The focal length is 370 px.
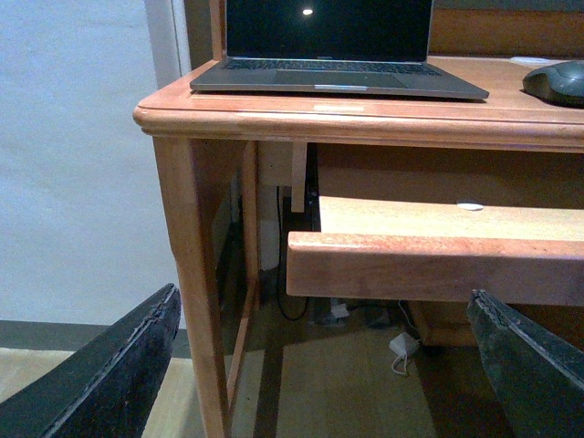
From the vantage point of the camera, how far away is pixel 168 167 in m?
0.34

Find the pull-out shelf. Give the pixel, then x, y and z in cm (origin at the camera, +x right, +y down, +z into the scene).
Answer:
(437, 261), at (9.6, 2.4, 23.8)

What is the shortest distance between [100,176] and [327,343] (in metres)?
0.70

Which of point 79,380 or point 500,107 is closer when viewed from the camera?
point 79,380

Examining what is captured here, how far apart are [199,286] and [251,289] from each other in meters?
0.60

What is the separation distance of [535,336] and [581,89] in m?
0.38

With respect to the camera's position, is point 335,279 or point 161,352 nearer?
point 161,352

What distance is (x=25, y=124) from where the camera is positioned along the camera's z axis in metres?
0.62

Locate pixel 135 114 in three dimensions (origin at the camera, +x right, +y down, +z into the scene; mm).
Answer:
(-134, -95, 312)

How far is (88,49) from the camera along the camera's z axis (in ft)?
1.84

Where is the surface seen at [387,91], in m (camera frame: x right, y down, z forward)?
(0.093, -0.128, 0.351)

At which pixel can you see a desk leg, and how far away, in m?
(196, 274), 0.419 m

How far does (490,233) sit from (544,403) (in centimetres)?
25.9

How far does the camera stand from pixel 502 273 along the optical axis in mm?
240

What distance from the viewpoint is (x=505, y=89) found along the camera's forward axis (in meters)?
0.42

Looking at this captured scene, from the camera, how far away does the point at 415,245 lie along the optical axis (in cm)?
23.9

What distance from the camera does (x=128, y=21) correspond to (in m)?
0.54

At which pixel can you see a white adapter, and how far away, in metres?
(399,347), 0.984 metres

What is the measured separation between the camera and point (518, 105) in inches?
13.94

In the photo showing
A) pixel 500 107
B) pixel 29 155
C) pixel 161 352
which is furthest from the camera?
pixel 29 155
